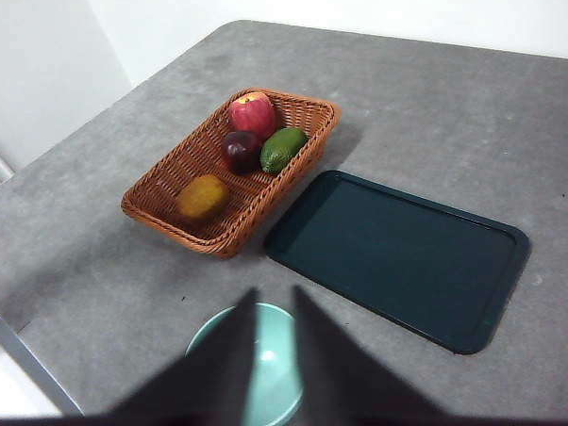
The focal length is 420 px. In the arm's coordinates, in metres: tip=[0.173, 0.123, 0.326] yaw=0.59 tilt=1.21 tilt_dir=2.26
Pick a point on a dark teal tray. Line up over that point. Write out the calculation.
Dark teal tray: pixel (432, 266)
Spot straight below the gripper: below the picture
Error right in the picture ≈ 0.099 m
Error up in the picture ≈ 0.222 m
Picture right, in the arm's axes = (cos(yaw), sin(yaw)) = (cos(0.59), sin(0.59)) = (0.831, 0.556)
Picture up, in the arm's axes = (-sin(yaw), cos(yaw)) = (-0.556, 0.831)
Move = error right * picture right + error up * picture up = 0.099 * (0.831, 0.556) + 0.222 * (-0.556, 0.831) = (-0.041, 0.240) m
Goal = tip + move = (0.173, 0.123) + (-0.041, 0.240) = (0.132, 0.363) m
Distance to move = sqrt((-0.041)^2 + 0.240^2) = 0.243 m
Lined up to begin with (within 0.02 m)? 0.243 >= 0.02, so no
